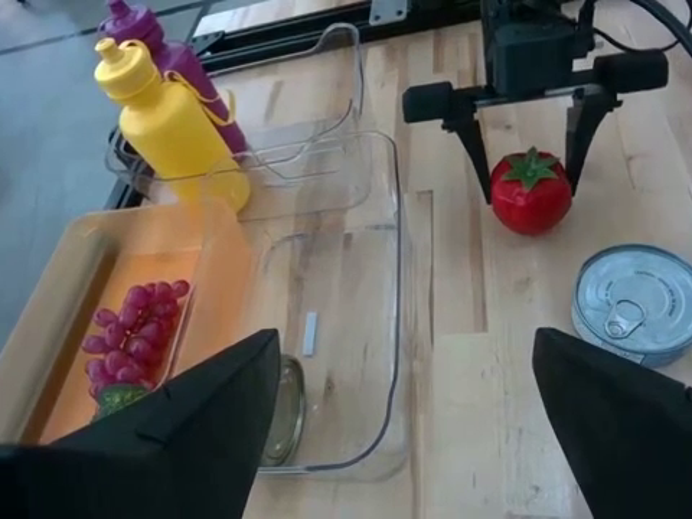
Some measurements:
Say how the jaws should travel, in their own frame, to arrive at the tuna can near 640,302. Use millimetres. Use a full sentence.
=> The gripper should go 178 millimetres right, 79 millimetres down and 197 millimetres forward.
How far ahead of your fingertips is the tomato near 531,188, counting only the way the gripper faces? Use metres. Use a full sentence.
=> Measured along the approach axis, the fingertips are short of the tomato near 531,188 by 0.259 metres.
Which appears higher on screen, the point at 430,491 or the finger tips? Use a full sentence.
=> In the image, the finger tips appear higher than the point at 430,491.
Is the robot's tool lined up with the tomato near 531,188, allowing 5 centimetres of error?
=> No.
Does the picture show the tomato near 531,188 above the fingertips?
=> Yes.
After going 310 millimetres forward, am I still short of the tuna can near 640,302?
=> No.
